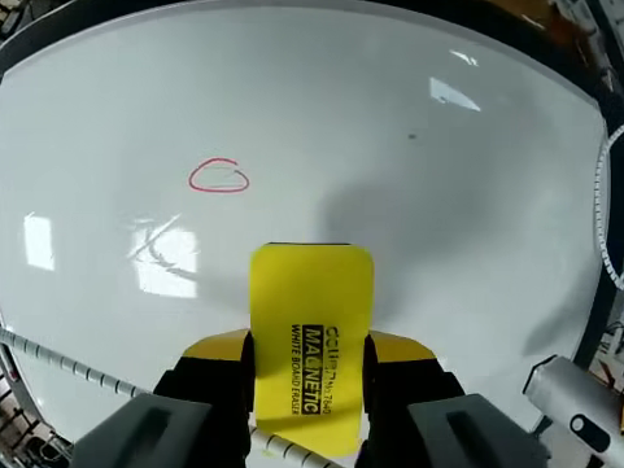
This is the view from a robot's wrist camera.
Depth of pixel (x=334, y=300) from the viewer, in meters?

0.095 meters.

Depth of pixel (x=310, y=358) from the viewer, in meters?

0.093 meters.

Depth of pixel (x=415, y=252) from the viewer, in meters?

0.197 meters.

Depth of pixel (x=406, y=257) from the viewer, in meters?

0.197 meters.

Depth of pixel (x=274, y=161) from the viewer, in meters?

0.180 meters.

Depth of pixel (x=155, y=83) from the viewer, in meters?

0.164 meters.

